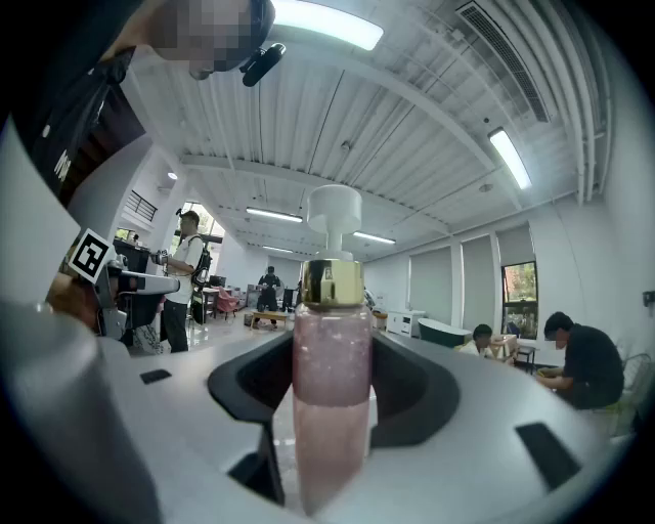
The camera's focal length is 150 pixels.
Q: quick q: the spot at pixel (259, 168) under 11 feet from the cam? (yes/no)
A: Yes
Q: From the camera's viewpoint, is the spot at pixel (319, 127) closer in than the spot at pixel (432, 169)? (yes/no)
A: Yes
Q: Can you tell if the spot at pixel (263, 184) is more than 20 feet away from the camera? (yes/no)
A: No
